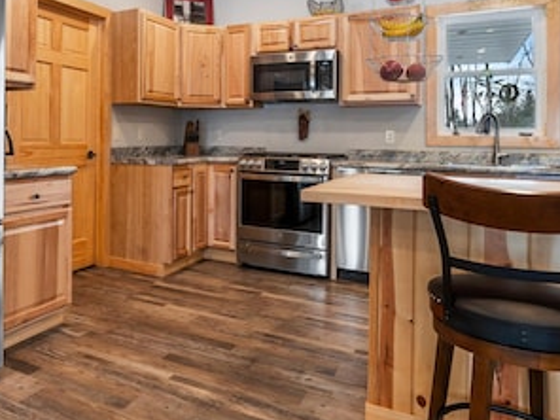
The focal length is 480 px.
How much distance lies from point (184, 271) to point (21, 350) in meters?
1.74

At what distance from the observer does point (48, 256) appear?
2.53 m

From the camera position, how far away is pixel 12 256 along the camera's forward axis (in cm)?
230

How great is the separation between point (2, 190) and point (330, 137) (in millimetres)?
3161

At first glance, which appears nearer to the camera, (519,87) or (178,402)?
(178,402)

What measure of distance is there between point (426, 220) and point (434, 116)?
8.58ft

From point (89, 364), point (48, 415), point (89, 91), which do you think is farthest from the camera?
point (89, 91)

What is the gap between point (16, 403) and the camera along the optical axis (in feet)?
6.49

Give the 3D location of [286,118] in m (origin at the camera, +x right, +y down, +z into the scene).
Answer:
(0.02, -0.91, 4.69)

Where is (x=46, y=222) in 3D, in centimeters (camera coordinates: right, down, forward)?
(-130, 7, 249)

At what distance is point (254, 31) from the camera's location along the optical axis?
4309 millimetres

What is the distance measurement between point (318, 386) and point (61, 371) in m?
1.19

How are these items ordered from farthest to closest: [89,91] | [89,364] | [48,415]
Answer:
1. [89,91]
2. [89,364]
3. [48,415]

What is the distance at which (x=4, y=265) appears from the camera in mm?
2264

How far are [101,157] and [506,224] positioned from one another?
3.28m

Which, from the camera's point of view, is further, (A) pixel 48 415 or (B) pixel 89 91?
(B) pixel 89 91

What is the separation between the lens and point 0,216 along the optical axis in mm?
2007

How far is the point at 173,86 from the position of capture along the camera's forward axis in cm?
415

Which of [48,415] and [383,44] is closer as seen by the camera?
[48,415]

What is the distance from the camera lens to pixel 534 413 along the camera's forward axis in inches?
70.5

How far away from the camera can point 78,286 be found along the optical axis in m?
3.45

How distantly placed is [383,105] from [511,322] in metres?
3.12

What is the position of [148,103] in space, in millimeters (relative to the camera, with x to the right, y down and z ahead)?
(-1153, -925, 3930)
